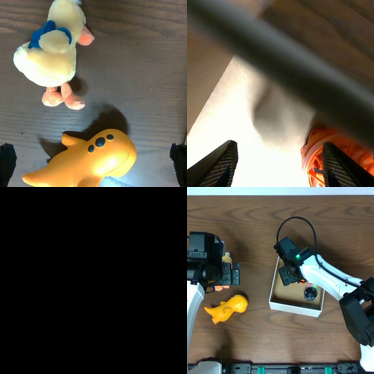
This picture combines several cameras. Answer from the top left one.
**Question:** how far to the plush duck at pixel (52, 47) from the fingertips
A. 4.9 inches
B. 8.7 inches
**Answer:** A

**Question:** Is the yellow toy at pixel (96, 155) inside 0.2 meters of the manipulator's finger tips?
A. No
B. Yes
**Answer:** B

